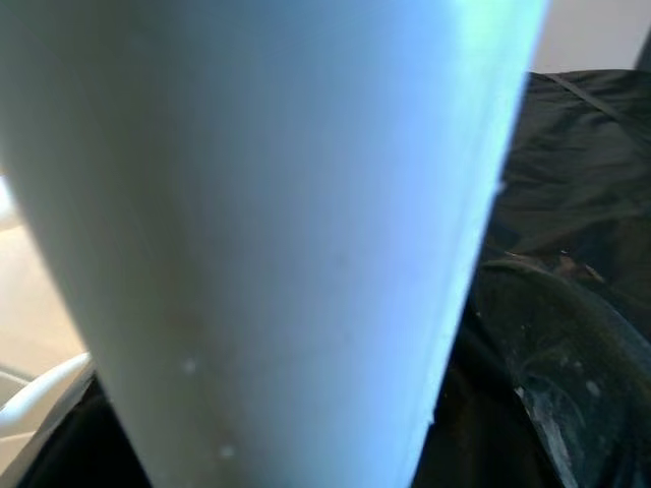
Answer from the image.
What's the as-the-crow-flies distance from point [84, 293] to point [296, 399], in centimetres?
2.8
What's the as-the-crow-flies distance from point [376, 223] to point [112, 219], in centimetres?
2.7
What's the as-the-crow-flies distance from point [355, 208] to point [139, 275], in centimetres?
2.3
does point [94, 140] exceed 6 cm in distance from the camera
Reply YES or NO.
NO
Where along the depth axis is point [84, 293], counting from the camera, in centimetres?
4.7
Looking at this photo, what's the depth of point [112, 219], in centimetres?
4.0
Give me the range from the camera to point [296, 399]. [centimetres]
4.9
